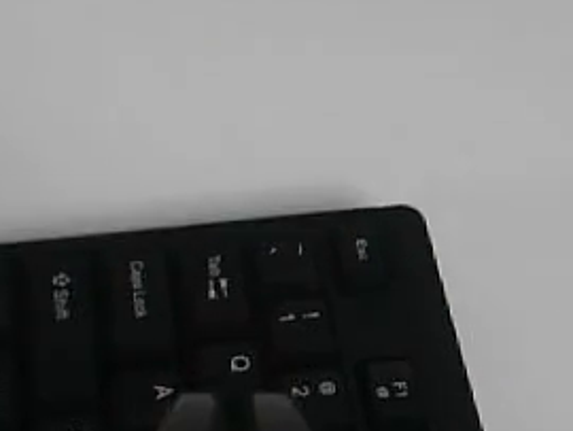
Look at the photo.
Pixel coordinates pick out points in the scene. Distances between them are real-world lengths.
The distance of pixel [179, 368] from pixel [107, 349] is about 1.8 centimeters.
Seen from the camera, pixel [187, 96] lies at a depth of 31.3 centimeters.
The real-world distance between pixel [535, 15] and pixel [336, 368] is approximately 15.9 centimeters.
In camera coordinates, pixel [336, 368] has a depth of 25.1 centimeters.
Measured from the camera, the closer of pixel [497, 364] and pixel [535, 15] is pixel [497, 364].
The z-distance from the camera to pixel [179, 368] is 24.6 centimeters.
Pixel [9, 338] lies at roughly 24.5 centimeters from the camera.
